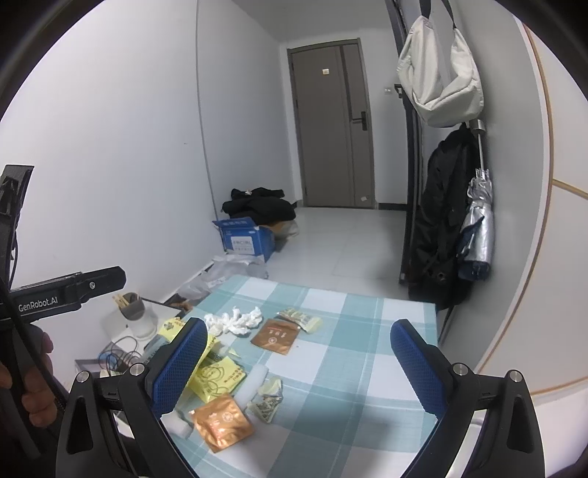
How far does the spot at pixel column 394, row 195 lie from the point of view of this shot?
2.26 metres.
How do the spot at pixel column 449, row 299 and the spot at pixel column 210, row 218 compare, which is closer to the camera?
The spot at pixel column 449, row 299.
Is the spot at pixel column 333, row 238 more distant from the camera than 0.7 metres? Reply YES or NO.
YES.
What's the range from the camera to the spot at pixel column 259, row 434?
0.20 metres.
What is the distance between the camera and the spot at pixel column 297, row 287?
0.45 metres.
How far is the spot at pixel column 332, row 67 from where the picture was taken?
1.81 metres.
